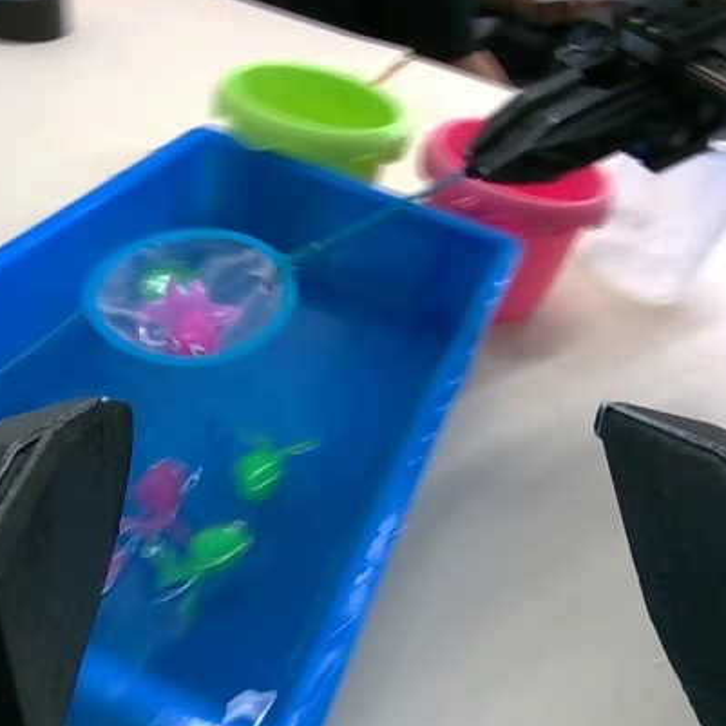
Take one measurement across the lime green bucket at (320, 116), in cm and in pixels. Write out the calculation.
Real span ≈ 10.6 cm
Endpoints: (220, 86), (407, 143)
Span in pixels = √((407 − 220)² + (143 − 86)²) = 195 px
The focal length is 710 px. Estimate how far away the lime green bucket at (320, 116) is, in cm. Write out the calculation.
Depth = focal length × real span / span in pixels = 710 × 10.6 / 195 = 38.6 cm
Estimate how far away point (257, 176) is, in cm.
38.4
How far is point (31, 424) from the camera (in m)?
0.078
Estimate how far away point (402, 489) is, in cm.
22.5
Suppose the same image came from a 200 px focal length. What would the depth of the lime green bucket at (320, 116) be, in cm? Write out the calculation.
Depth = focal length × real span / span in pixels = 200 × 10.6 / 195 = 10.9 cm
